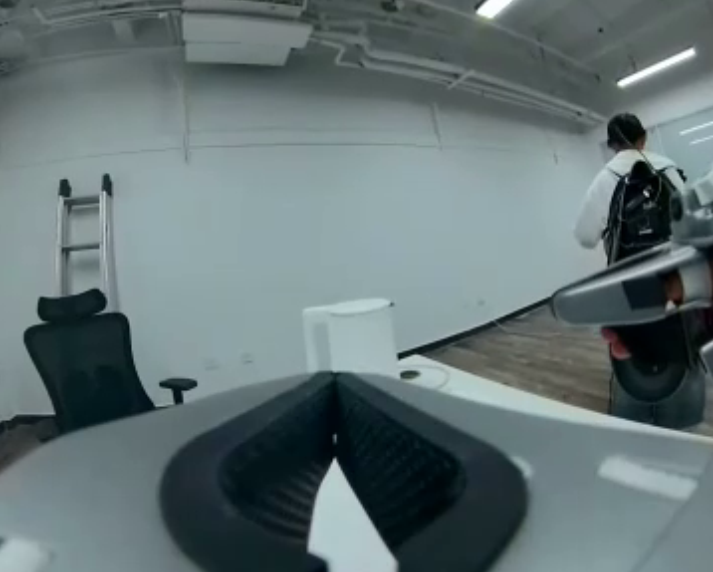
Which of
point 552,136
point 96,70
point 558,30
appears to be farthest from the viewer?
point 552,136

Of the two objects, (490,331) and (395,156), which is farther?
(490,331)

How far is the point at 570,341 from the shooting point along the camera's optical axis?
2.393 metres

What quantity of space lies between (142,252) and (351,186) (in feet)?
5.642

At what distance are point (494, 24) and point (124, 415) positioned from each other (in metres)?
3.622

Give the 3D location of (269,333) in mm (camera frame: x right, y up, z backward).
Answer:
(-652, -376, -2251)

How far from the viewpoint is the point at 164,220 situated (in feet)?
6.131

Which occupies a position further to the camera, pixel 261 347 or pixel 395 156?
pixel 395 156

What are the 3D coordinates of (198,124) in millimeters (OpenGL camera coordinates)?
(-1206, 1198, -1879)

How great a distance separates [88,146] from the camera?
1553 mm

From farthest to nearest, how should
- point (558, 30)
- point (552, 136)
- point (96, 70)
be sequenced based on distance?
1. point (552, 136)
2. point (558, 30)
3. point (96, 70)

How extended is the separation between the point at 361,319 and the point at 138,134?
2271 millimetres

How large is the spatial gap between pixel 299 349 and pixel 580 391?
6.455 feet

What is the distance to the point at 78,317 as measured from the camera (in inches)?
43.37

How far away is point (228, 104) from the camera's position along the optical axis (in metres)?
1.951

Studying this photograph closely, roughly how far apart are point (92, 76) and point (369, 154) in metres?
2.434

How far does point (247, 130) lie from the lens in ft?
6.706

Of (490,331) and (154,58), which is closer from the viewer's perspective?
(154,58)

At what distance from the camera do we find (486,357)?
8.213ft

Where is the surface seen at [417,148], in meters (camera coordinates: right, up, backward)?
(0.607, 1.311, -2.680)

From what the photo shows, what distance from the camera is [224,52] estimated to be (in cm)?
166.2

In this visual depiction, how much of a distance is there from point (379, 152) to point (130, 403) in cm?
255.0

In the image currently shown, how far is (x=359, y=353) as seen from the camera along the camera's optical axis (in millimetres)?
608
